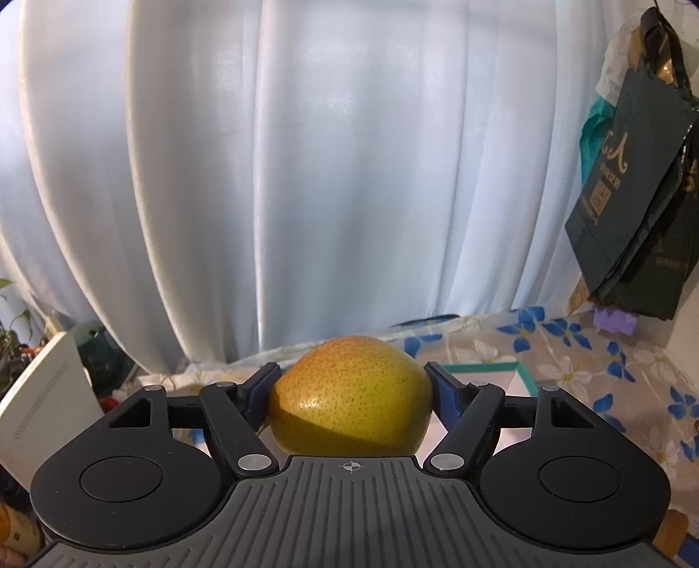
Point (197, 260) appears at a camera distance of 41.3 cm.
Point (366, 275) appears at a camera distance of 51.7 cm.
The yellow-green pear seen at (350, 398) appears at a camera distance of 10.0 cm.
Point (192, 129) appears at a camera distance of 32.6 cm.
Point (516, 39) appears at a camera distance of 33.7 cm.
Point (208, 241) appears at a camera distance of 41.1 cm.
